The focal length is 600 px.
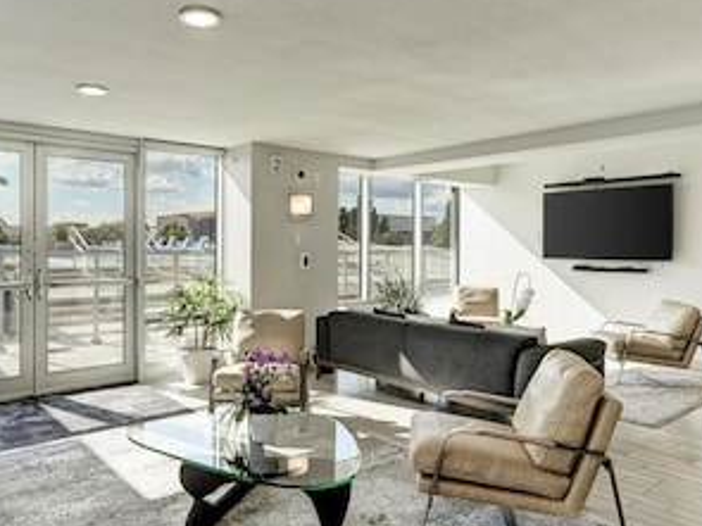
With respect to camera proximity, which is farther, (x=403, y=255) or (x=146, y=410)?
(x=403, y=255)

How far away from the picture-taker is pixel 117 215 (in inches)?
218

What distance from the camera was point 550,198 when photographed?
7.43 metres

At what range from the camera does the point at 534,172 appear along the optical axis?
7692 millimetres

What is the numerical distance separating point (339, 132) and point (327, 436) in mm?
3017

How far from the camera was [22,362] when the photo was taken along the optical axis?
5.06 meters

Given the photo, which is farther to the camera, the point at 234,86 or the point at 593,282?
the point at 593,282

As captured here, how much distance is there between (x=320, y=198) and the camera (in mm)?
6478

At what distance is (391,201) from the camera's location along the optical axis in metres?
7.83

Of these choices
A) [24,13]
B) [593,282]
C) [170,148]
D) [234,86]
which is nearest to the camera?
[24,13]

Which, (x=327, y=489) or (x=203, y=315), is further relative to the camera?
(x=203, y=315)

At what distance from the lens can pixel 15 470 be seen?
3.45 metres

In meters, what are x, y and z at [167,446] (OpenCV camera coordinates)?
(-0.91, 0.89, 2.91)

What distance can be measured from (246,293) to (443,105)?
276cm

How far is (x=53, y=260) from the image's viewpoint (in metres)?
5.16

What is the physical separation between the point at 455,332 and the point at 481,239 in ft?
12.4

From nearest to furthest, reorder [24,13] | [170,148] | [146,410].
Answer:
[24,13] < [146,410] < [170,148]

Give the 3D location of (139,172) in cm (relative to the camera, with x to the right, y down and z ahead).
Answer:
(-204, -87, 557)

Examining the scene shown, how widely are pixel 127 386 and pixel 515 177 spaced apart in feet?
17.6

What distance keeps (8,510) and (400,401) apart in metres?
3.14

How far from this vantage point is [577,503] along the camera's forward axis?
2.62 m

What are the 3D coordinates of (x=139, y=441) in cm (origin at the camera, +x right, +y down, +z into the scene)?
(-107, 89, 297)

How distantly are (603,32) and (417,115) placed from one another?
6.20 ft
